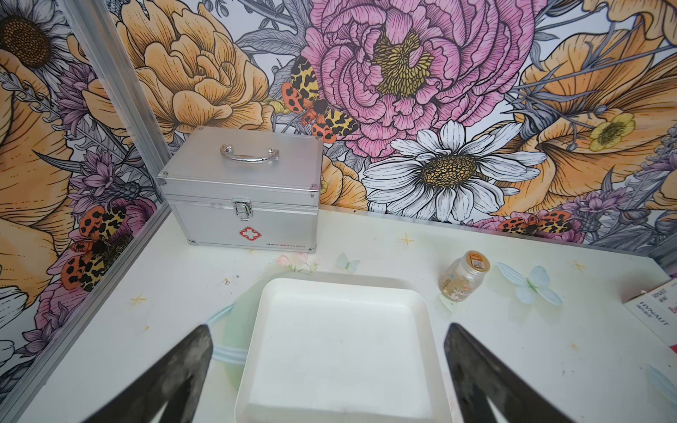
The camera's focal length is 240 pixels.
Query: Which horizontal direction does the silver case at (208, 185) take toward the white storage tray at (344, 362) in this image, right or left?
Result: right
Query: Does the silver case at (208, 185) have a width larger than 0.5 metres? (Y/N)
Result: N
Query: in the photo, does the silver case at (208, 185) have to go down or up to get to the white storage tray at (344, 362)?
Result: down
